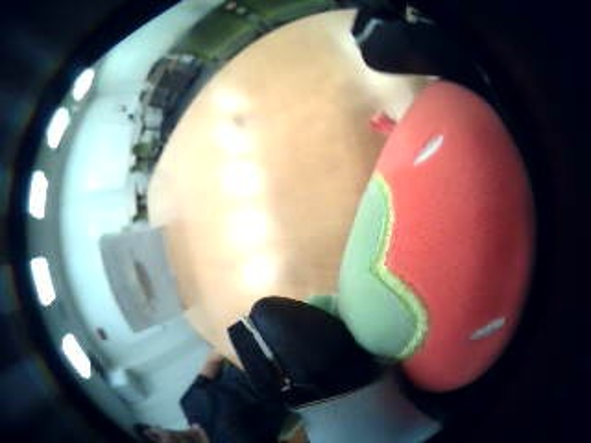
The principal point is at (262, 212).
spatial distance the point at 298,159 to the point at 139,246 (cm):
33.4
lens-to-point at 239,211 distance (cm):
13.7
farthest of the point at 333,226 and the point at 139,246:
point at 139,246
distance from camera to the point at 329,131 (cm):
8.3
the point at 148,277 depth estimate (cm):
23.2
